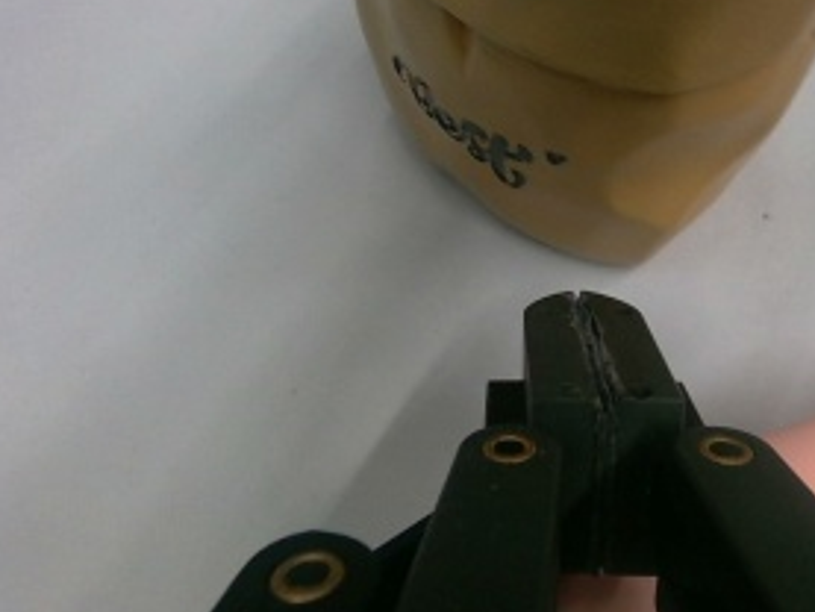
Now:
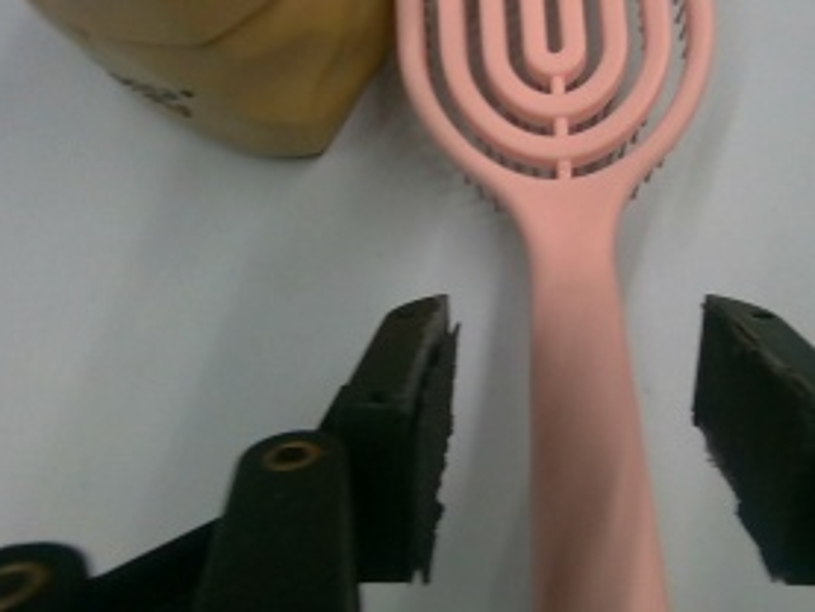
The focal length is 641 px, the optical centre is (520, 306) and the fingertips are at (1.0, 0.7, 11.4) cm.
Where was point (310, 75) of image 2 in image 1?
[705, 171]
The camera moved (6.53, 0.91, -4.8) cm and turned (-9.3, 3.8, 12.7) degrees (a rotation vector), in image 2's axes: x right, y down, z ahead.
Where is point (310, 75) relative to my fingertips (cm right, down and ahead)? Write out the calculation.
In image 1: (705, 171)
Lens distortion: small
With the camera's turn undone = (705, 171) rotated by (9.3, -3.8, -12.7) degrees = (622, 26)
Parallax in x = 622 - 310 = 312 px
Pixels from centre = 622 - 520 = 102 px
Depth = (focal length · move right - pixels from centre · move ahead) / parallax = (641 · 6.53 - 102 · (-4.8)) / 312 = (4185.73 - (-489.6)) / 312 = 4675.33 / 312 = 15.0 cm
Right of the camera = (x - centre x) · depth / focal length = (310 - 520) · 15.0 / 641 = -4.9 cm
Down from the camera = (y - centre y) · depth / focal length = (75 - 306) · 15.0 / 641 = -5.4 cm
From the fingertips = (right, down, depth) - fingertips = (-4.9, -5.4, 15.0) - (1.0, 0.7, 11.4) = (-5.9, -6.1, 3.6) cm
Between the fingers? no
